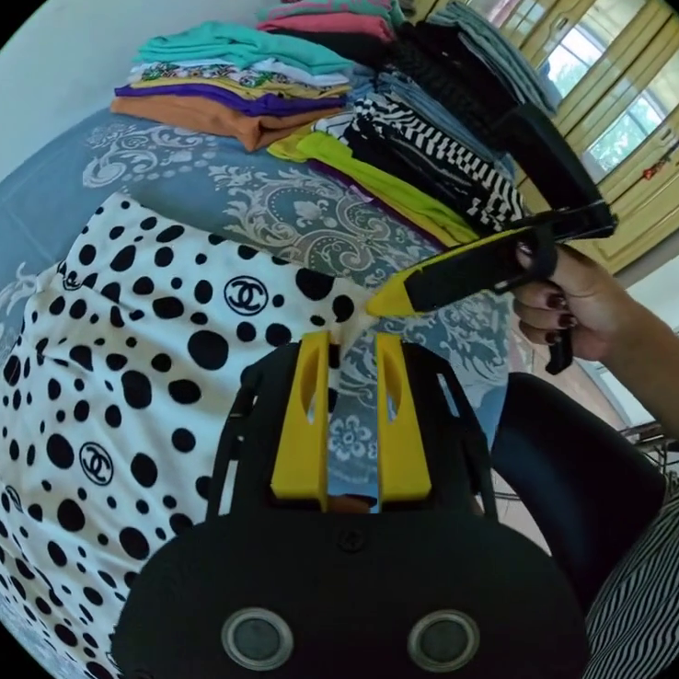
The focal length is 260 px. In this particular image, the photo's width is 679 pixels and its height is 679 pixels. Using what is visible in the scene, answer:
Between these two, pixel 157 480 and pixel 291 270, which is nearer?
pixel 157 480

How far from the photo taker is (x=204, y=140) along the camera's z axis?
45.1 centimetres

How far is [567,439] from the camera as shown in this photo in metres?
0.346

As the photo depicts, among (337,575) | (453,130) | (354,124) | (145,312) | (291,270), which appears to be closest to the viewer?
(337,575)

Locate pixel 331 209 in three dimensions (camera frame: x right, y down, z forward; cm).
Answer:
(-1.7, -25.3, 46.6)

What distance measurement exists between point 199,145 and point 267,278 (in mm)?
430

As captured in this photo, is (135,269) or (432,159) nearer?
(135,269)

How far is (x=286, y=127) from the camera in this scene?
0.481 metres

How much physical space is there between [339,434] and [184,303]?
10.48 inches

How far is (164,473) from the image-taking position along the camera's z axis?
234mm

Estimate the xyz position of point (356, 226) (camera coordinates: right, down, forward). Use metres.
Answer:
(0.031, -0.216, 0.467)

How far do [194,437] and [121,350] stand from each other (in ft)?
0.468

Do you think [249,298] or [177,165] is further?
[177,165]

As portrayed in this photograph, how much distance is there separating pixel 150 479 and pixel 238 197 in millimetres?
463

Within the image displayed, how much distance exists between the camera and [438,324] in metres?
0.429

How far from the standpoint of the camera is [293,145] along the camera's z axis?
18.72 inches

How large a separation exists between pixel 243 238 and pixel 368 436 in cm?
35.5

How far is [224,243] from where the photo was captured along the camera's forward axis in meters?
0.341

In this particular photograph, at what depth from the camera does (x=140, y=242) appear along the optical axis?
0.301 metres

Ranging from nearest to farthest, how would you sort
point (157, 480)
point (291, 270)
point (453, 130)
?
point (157, 480)
point (291, 270)
point (453, 130)

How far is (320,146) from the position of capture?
46.0 centimetres

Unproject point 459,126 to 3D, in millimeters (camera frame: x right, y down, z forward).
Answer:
(422, -767, 676)

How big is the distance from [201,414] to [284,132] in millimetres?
611
